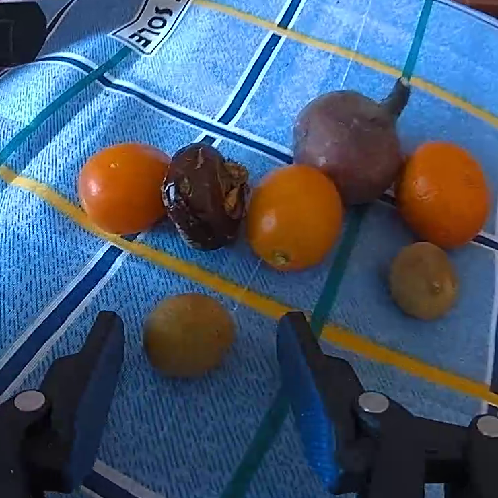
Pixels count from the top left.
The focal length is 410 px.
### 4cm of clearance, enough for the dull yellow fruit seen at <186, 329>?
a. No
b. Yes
b

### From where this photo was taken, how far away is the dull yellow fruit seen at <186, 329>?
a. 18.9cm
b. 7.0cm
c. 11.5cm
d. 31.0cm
c

